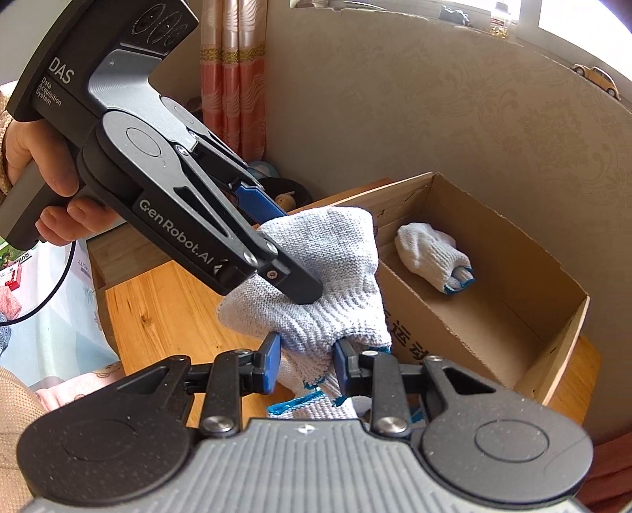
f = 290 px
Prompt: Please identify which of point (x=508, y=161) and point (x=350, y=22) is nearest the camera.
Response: It's point (x=508, y=161).

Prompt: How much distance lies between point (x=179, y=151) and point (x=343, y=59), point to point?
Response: ~31.3 inches

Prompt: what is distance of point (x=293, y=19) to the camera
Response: The depth is 27.7 inches.

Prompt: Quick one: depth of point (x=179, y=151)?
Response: About 4.4 inches.

